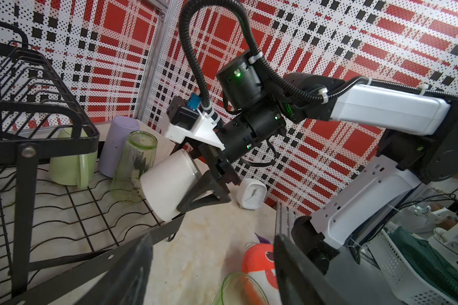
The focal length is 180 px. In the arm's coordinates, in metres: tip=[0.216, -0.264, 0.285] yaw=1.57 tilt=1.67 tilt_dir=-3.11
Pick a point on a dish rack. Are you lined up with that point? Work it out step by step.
Dish rack: pixel (25, 205)
Spot straight below the gripper: below the picture
Error right in the picture: about -0.139 m
Error up in the picture: about 0.055 m
Picture right, in the arm's axes = (cos(yaw), sin(yaw)) = (cos(1.57), sin(1.57)) = (0.001, 1.000)
Picture up, in the arm's axes = (-sin(yaw), cos(yaw)) = (-1.000, 0.001)
Move = error right * picture right + error up * picture up = -0.139 * (0.001, 1.000) + 0.055 * (-1.000, 0.001) = (-0.055, -0.139) m
Target = tip + move = (0.216, -0.264) + (-0.055, -0.139) = (0.161, -0.403) m
Length of the move = sqrt((-0.055)^2 + (-0.139)^2) = 0.149 m
Lined up (within 0.02 m)? 0.149 >= 0.02, so no
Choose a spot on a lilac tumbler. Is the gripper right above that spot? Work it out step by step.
Lilac tumbler: pixel (118, 144)
Spot straight below the gripper: below the picture
Error right in the picture: about -0.174 m
Error up in the picture: about 0.330 m
Picture right, in the arm's axes = (cos(yaw), sin(yaw)) = (cos(1.57), sin(1.57)) = (0.001, 1.000)
Picture up, in the arm's axes = (-sin(yaw), cos(yaw)) = (-1.000, 0.001)
Move = error right * picture right + error up * picture up = -0.174 * (0.001, 1.000) + 0.330 * (-1.000, 0.001) = (-0.330, -0.174) m
Target = tip + move = (0.216, -0.264) + (-0.330, -0.174) = (-0.114, -0.438) m
Length of the move = sqrt((-0.330)^2 + (-0.174)^2) = 0.373 m
Lined up (within 0.02 m)? 0.373 >= 0.02, so no
